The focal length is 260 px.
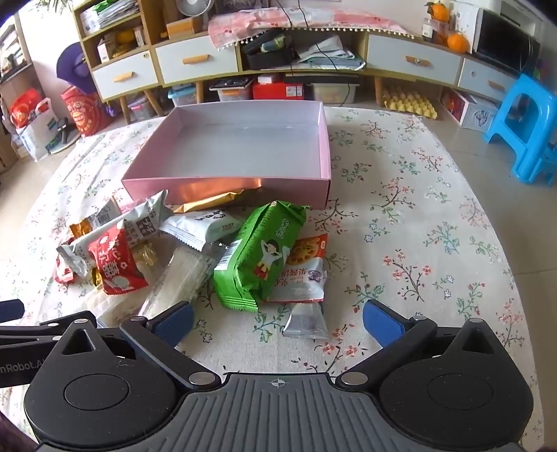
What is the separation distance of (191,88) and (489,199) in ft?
4.582

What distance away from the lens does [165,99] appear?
1115 millimetres

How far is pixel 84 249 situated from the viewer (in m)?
0.215

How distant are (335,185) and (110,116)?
153.0 centimetres

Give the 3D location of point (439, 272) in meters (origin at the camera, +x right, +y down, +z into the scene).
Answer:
(0.169, 0.034, 0.236)

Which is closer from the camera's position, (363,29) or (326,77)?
(363,29)

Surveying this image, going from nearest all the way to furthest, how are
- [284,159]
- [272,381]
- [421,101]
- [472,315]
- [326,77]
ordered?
1. [272,381]
2. [472,315]
3. [284,159]
4. [326,77]
5. [421,101]

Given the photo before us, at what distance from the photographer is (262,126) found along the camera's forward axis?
40.4 cm

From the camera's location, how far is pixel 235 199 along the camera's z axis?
0.816 ft

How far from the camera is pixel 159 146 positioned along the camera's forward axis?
0.352 metres

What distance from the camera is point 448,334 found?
75 mm

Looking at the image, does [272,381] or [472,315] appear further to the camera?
[472,315]

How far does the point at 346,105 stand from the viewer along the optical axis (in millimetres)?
1071

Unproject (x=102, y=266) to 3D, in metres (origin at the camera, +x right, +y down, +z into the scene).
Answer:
(-0.153, 0.023, 0.187)

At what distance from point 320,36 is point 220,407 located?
4.157 feet

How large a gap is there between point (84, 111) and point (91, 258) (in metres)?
1.472

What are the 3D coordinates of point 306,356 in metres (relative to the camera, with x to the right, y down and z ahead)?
(0.022, 0.097, 0.200)

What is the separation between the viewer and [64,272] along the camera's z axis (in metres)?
0.234

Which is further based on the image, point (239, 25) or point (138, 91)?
point (138, 91)

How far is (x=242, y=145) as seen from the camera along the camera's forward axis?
14.73 inches

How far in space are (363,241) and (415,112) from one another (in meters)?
1.160

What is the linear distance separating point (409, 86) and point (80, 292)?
1598 mm

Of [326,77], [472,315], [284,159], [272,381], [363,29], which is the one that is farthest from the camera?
[326,77]
